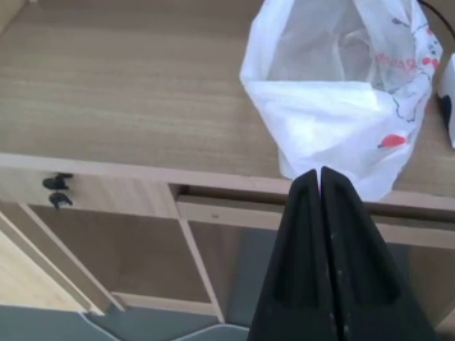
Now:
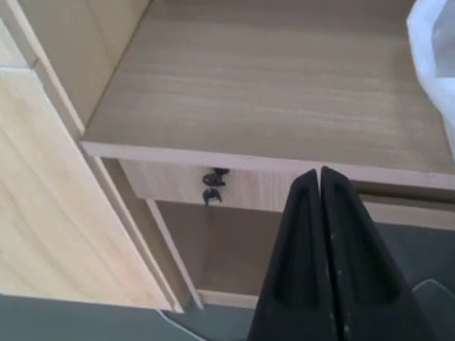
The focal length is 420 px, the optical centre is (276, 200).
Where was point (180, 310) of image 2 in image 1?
[100, 313]
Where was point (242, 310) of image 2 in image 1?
[166, 313]
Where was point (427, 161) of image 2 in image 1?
[252, 165]
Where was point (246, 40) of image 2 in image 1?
[107, 44]
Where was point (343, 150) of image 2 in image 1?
[171, 154]
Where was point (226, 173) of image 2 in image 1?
[70, 177]
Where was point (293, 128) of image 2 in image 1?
[127, 132]
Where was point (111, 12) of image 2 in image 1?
out of view
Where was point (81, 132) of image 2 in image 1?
out of view
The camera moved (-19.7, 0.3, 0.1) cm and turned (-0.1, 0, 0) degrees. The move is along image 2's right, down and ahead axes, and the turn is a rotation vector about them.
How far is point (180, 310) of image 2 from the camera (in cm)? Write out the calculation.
Same point in image 1: (100, 313)
Lens distortion: small
Corrected for the turn = (100, 313) rotated by (0.1, 0, 0) degrees = (100, 312)
Disparity in x = 100 - 180 = -80 px
Pixels from centre = 100 - 276 = -176 px
Depth = (focal length * move right - pixels from centre * move ahead) / disparity = (420 * (-19.7) - (-176) * 0.1) / (-80) = (-8274 - (-17.6)) / (-80) = -8256.4 / (-80) = 103.2 cm
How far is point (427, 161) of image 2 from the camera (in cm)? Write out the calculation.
Same point in image 1: (252, 165)
Lens distortion: small
Corrected for the turn = (252, 165) rotated by (0.1, 0, 0) degrees = (252, 164)
Disparity in x = 252 - 427 = -175 px
Pixels from centre = 252 - 276 = -24 px
Depth = (focal length * move right - pixels from centre * move ahead) / disparity = (420 * (-19.7) - (-24) * 0.1) / (-175) = (-8274 - (-2.4)) / (-175) = -8271.6 / (-175) = 47.3 cm
